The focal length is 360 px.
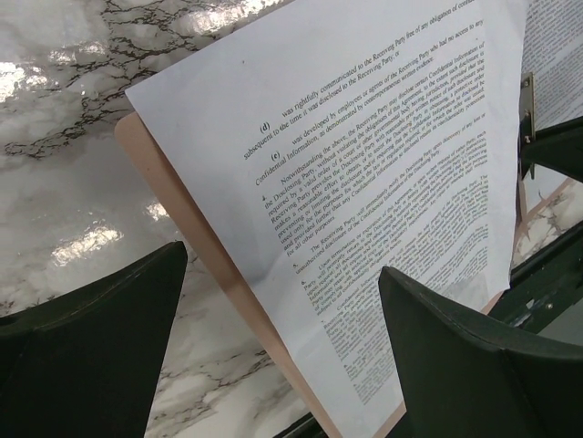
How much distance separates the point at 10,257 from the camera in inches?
7.32

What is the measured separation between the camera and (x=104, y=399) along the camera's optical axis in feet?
0.29

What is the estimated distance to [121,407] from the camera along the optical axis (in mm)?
97

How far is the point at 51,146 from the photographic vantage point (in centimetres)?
17.8

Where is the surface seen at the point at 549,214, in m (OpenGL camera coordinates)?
(0.316, 0.011, -0.435)

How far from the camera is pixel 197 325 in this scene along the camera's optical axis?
0.830 ft

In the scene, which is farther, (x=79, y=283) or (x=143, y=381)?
(x=79, y=283)

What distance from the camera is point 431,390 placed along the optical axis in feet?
0.30

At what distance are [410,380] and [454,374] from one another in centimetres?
3.4

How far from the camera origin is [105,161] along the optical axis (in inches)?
7.53

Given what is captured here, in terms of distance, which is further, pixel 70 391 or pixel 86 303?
pixel 86 303

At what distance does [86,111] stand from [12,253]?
0.08m

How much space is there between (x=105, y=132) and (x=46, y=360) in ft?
0.49

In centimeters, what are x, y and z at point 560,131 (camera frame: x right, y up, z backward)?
(21.3, 7.3, -28.2)

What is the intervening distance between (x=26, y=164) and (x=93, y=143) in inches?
1.26

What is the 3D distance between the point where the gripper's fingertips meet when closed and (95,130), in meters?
0.12

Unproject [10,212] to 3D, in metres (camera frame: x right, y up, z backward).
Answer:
(-0.144, 0.006, -0.179)

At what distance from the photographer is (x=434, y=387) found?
0.09m

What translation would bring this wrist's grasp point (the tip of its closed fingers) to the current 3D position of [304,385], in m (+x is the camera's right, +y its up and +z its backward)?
(0.013, -0.088, -0.085)

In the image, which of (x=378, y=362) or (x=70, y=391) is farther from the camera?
(x=378, y=362)

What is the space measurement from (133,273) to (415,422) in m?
0.10

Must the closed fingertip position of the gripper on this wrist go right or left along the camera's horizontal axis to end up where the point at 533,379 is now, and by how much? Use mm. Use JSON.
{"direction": "right", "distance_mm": 42}

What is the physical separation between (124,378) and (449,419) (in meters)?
0.09

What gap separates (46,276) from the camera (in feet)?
0.65

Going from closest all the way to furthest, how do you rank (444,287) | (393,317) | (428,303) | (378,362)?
(428,303) < (393,317) < (378,362) < (444,287)

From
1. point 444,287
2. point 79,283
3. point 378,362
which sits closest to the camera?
point 79,283

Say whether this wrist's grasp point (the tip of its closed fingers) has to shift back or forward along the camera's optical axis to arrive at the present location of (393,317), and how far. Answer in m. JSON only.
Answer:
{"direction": "back", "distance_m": 0.023}
